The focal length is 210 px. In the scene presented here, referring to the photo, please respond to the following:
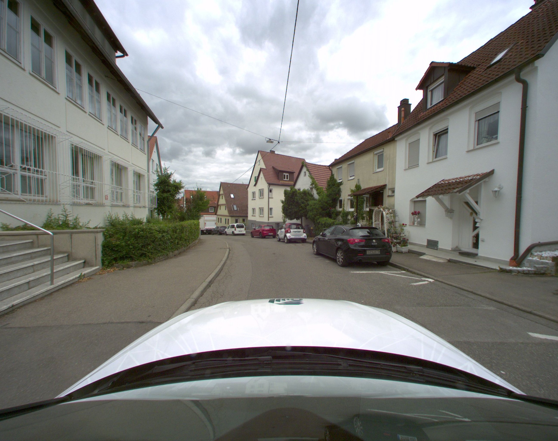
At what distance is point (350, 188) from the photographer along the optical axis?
16097 millimetres

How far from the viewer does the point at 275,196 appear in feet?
104

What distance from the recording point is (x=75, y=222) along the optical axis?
7.15m

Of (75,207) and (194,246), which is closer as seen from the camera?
(75,207)

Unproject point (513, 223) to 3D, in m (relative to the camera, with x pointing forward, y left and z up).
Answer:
(6.31, -6.97, -0.12)

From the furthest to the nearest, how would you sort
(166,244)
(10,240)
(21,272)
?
(166,244), (10,240), (21,272)

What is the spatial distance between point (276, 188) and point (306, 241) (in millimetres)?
17104

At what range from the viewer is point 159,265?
6525mm

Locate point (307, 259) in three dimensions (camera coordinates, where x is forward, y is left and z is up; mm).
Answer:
(8500, -994, -1617)

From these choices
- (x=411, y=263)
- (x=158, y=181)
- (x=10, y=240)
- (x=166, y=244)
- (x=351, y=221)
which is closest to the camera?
(x=10, y=240)

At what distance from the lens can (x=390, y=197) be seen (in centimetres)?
1212

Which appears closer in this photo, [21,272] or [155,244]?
[21,272]

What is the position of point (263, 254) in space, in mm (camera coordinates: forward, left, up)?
(9698, 897, -1618)

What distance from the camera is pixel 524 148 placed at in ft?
19.9

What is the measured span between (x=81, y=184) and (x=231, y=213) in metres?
34.2

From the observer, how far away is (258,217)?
33541mm

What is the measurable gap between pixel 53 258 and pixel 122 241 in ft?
5.06

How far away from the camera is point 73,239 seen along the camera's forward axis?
5177 millimetres

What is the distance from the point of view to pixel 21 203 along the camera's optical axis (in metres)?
5.00

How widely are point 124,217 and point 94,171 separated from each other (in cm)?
218

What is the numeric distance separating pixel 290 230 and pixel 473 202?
10.5 m

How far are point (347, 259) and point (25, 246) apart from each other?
823 cm

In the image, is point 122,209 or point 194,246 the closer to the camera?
point 122,209
